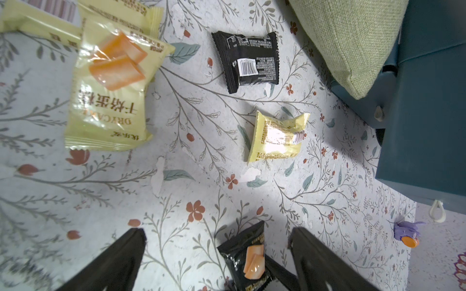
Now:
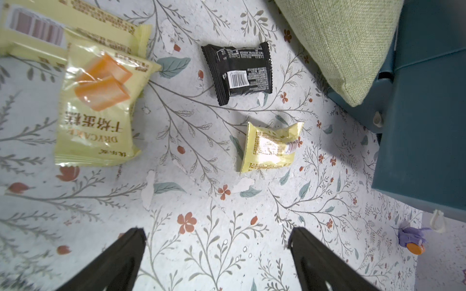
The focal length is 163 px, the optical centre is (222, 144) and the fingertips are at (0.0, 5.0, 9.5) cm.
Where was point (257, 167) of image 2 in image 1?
[264, 157]
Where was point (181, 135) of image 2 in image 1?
[191, 122]
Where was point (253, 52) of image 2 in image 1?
[262, 41]
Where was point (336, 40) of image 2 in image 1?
[345, 31]
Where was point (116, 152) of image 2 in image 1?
[129, 134]
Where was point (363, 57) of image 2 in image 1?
[370, 48]
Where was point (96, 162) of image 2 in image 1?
[107, 146]
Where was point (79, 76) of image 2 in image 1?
[94, 53]
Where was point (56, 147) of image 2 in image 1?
[67, 128]
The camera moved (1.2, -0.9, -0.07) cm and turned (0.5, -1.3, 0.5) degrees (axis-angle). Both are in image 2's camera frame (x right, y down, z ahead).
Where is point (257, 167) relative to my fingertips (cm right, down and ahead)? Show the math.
In image 1: (264, 157)
Lens distortion: small
With the camera's turn undone = (264, 157) rotated by (-0.5, 1.3, -0.5) degrees = (268, 158)
Shift in x = 268 - 257 = 11 px
Pixels from centre = 268 - 222 = 46 px
Depth = (focal length · move right - pixels from centre · move ahead) / shift = (163 · 1.2 - 46 · (-0.07)) / 11 = (195.6 - (-3.22)) / 11 = 198.82 / 11 = 18.1 cm
Right of the camera ≈ 3.9 cm
Down from the camera ≈ 2.4 cm
From the fingertips = (right, down, depth) - fingertips = (3.9, 2.4, 18.1) - (0.0, 5.0, 9.5) = (3.9, -2.6, 8.6) cm
Would the fingertips close on that exact spot? no
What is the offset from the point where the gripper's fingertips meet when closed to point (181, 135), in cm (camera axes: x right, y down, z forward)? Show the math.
In image 1: (191, 122)
Lens distortion: small
With the camera's turn undone = (191, 122) rotated by (-0.5, 1.3, -0.5) degrees = (195, 124)
Shift in x = 195 - 181 = 14 px
Pixels from centre = 195 - 222 = -27 px
Depth = (focal length · move right - pixels from centre · move ahead) / shift = (163 · 1.2 - (-27) · (-0.07)) / 14 = (195.6 - 1.89) / 14 = 193.71 / 14 = 13.8 cm
Right of the camera = (x - centre x) · depth / focal length = (181 - 222) · 13.8 / 163 = -3.5 cm
Down from the camera = (y - centre y) · depth / focal length = (135 - 144) · 13.8 / 163 = -0.8 cm
From the fingertips = (right, down, depth) - fingertips = (-3.5, -0.8, 13.8) - (0.0, 5.0, 9.5) = (-3.5, -5.8, 4.3) cm
Would the fingertips close on that exact spot? no
